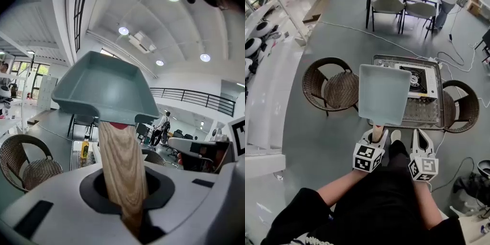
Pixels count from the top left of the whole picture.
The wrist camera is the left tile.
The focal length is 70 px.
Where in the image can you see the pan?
(104, 90)

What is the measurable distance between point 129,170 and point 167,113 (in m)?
3.134

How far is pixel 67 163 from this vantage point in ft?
3.075

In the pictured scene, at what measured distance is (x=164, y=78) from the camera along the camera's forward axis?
4.569 metres

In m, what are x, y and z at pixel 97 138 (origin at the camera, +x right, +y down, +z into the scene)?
(-0.776, 0.479, 2.140)

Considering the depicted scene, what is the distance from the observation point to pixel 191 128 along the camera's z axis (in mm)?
5125

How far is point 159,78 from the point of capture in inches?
195.15

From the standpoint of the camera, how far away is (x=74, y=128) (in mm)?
2127

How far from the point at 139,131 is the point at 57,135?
2.559 meters

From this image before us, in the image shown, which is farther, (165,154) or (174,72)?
(174,72)

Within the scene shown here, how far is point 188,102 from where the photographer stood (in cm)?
311.0

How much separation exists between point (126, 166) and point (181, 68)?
253.49 inches

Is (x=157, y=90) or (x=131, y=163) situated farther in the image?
(x=157, y=90)

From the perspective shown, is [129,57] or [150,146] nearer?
[150,146]

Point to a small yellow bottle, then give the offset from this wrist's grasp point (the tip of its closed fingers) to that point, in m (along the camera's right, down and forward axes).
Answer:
[84, 149], offset (-0.289, 0.144, 0.373)

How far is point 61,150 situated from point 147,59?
7.112m

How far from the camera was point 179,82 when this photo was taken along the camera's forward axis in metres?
3.590

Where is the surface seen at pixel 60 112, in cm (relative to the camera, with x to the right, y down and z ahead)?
(-310.4, -52.0, 294.9)

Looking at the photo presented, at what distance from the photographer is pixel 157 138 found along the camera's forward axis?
2.729 metres
